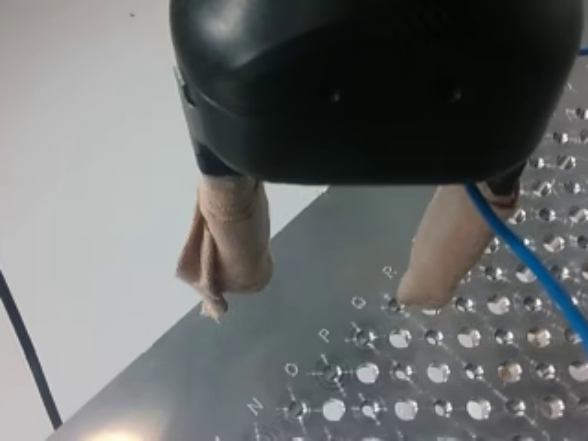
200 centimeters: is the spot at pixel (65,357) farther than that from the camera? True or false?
false

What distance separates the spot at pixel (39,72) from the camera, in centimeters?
I'd say 113.3 centimeters.

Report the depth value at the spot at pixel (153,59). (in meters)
That's 1.137 meters.

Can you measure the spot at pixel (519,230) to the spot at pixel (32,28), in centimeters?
About 120.3 centimeters apart.

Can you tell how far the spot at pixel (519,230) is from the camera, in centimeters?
Looks like 25.1 centimeters.

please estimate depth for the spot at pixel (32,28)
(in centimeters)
Roughly 118.7 centimeters.

